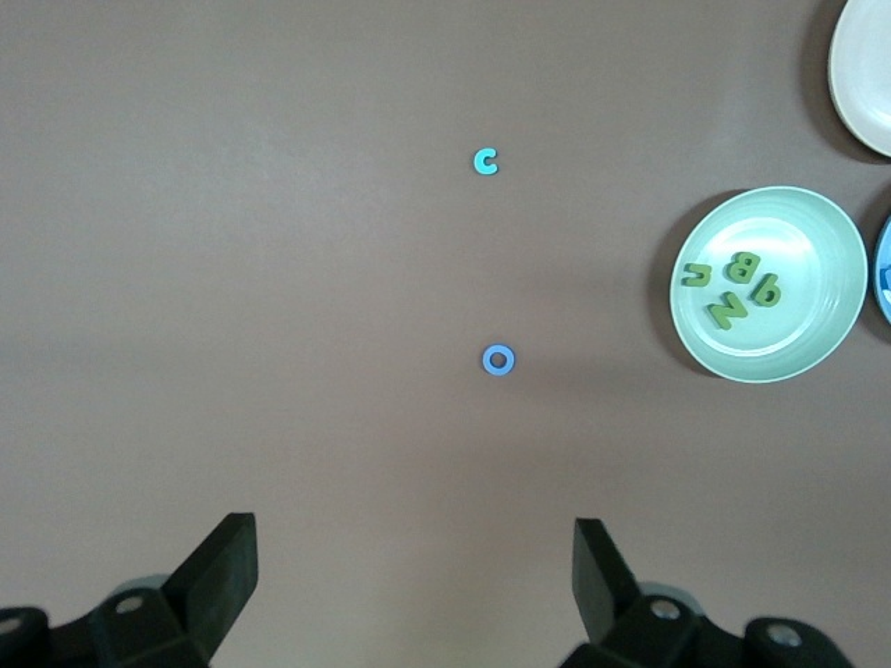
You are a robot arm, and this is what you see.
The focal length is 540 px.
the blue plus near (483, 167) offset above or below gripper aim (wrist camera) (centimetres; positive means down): -19.9
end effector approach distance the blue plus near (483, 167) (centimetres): 38.7
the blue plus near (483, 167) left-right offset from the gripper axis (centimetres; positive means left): -4.3
